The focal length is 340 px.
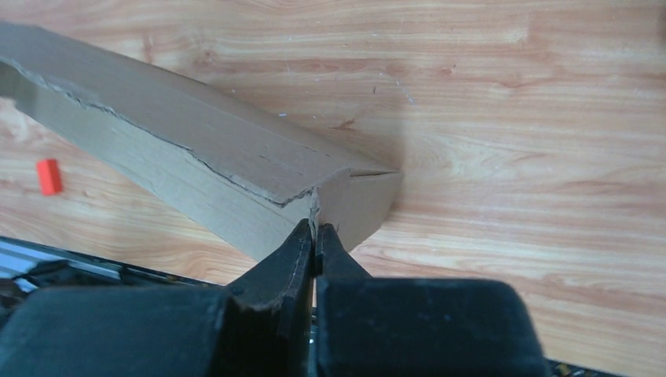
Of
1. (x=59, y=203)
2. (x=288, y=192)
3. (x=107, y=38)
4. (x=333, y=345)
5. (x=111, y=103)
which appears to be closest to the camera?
(x=333, y=345)

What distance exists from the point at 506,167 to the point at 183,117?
27.6 cm

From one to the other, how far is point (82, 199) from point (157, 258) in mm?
152

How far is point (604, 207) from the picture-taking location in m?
0.290

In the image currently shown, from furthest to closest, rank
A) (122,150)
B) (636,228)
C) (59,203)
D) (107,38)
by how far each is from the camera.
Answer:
(59,203), (107,38), (636,228), (122,150)

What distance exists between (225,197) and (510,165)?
259 millimetres

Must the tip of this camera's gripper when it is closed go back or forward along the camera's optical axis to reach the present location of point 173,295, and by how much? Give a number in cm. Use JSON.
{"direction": "back", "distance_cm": 11.5}

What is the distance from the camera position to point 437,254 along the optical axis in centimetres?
33.5

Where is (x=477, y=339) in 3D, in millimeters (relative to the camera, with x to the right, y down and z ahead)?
(14, 14, 31)

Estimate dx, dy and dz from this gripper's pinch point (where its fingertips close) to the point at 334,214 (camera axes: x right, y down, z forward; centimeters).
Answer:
(0.8, -0.4, 1.8)

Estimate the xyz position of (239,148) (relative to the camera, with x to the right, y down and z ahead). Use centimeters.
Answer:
(-4.5, -1.9, 16.9)

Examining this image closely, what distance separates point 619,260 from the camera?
0.289 metres

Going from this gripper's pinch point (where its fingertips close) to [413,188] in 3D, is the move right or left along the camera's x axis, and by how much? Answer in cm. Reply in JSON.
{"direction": "right", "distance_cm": 9.0}

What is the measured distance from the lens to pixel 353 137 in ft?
1.162

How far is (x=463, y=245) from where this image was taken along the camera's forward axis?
12.84 inches

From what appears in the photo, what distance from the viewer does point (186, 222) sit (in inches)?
16.70

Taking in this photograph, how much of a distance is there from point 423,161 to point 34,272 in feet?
1.837

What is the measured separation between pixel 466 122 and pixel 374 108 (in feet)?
0.298

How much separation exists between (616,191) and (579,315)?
115 millimetres

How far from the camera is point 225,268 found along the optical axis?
16.12 inches

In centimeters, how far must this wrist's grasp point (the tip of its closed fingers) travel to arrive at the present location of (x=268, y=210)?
3.6

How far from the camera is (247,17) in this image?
38.4 centimetres

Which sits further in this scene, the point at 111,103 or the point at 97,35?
the point at 97,35

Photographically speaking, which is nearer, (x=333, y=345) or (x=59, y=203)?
(x=333, y=345)

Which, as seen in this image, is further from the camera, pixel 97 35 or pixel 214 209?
pixel 97 35

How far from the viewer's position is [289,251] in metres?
0.103

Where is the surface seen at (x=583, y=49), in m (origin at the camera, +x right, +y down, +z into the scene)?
(0.220, -0.119, 0.289)
